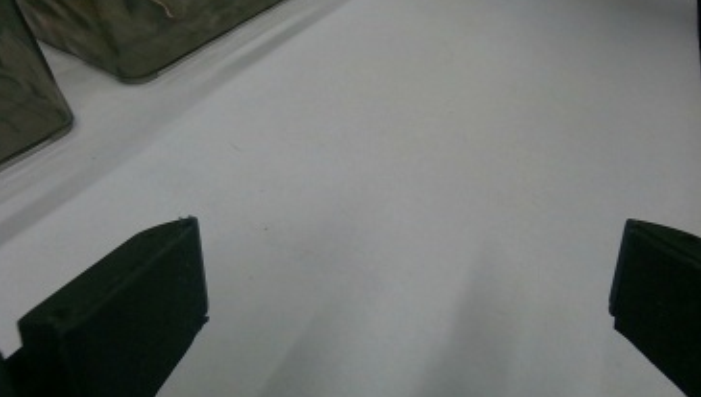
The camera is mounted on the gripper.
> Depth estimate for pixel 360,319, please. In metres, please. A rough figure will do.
0.14 metres
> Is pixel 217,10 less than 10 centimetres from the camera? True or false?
false
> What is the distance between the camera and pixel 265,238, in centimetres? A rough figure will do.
16 centimetres
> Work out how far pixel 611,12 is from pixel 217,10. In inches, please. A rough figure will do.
12 inches
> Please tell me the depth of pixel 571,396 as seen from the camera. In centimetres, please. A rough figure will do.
13 centimetres
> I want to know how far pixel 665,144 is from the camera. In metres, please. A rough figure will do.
0.22 metres
